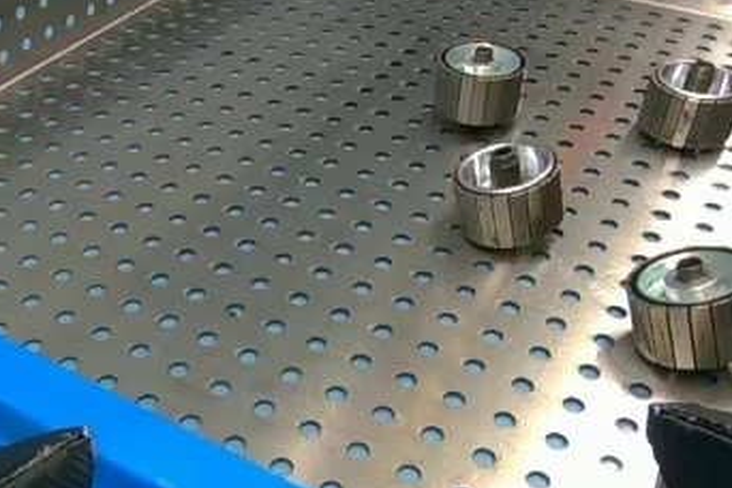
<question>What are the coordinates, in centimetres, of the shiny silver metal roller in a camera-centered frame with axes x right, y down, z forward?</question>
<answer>(7.7, -10.0, 33.5)</answer>
